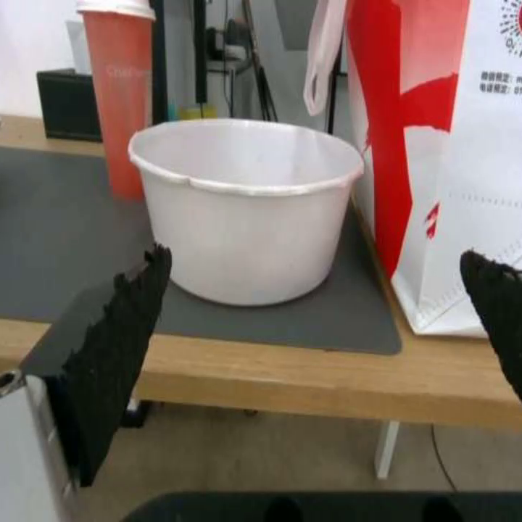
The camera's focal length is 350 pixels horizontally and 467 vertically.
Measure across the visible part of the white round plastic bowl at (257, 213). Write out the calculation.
True span ≈ 17.7 cm
Edge pixels: (147, 206), (342, 219)
Span in the image = √((342 − 147)² + (219 − 206)²) = 195 px
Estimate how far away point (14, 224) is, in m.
0.42
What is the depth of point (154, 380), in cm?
26.4
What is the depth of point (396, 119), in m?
0.30
